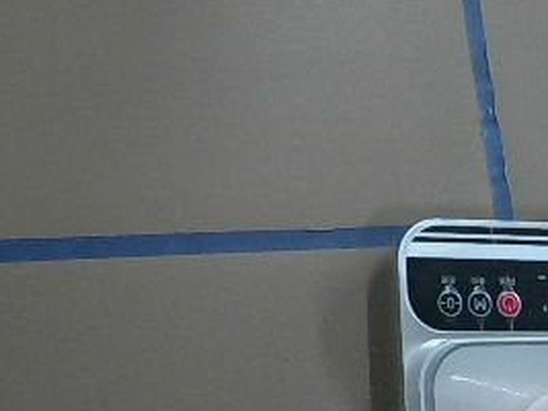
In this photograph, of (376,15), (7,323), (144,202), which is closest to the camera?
(7,323)

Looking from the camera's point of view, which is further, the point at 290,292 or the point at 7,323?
the point at 290,292

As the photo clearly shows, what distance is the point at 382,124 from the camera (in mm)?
467

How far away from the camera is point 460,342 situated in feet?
1.398

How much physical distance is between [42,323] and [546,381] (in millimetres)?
222

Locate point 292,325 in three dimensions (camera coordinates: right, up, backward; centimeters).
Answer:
(0.8, -5.4, -43.5)

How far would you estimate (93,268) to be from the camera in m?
0.416

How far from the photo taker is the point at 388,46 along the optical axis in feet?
1.562

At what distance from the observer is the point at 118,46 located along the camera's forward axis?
43.8cm

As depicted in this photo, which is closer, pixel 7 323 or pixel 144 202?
pixel 7 323

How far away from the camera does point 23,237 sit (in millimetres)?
410

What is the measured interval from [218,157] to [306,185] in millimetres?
44

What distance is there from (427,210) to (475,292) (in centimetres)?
4.7

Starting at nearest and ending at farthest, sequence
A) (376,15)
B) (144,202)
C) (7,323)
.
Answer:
(7,323) → (144,202) → (376,15)

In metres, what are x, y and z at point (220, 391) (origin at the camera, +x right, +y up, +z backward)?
(-0.023, -0.081, -0.420)

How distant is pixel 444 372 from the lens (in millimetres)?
419

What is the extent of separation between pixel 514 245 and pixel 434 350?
6.8 cm

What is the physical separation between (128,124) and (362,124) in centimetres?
11.4

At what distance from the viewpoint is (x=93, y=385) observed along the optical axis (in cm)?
40.6

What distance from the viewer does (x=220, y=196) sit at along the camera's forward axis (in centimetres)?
43.8

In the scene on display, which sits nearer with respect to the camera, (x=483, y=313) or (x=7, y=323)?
(x=7, y=323)

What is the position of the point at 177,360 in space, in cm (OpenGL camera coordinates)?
(-4.2, -6.8, -41.8)

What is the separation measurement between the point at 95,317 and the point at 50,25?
0.134 meters
